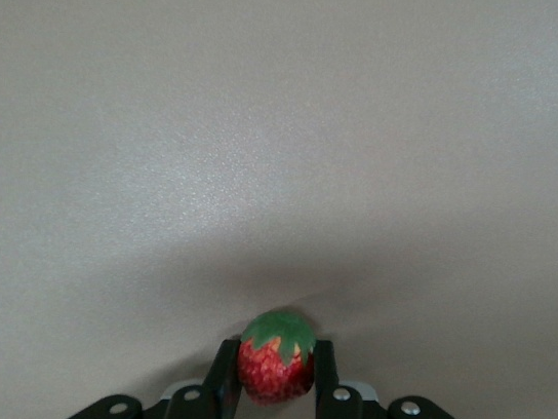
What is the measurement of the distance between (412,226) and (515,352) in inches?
2.82

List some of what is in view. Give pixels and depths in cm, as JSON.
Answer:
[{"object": "strawberry", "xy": [275, 358], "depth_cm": 13.6}]

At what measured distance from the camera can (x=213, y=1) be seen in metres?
0.169

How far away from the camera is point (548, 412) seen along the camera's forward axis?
0.542 feet

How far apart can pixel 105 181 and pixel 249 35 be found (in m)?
0.085

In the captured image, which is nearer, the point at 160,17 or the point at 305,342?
the point at 305,342

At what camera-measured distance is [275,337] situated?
0.140 m

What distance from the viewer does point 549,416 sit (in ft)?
0.541

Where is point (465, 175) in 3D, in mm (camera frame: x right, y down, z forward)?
(82, -15, 170)

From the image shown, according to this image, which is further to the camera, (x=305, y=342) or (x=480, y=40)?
(x=480, y=40)

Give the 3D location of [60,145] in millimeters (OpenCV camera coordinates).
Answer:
(-87, -26, 163)

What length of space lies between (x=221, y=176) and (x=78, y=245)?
63mm

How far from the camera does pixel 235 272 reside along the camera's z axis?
163 millimetres

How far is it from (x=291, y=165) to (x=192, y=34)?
6.9 cm

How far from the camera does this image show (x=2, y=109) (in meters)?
0.163

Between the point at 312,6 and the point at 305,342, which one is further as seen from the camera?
the point at 312,6

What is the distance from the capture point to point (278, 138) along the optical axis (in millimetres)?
167

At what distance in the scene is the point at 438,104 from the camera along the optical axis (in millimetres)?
171
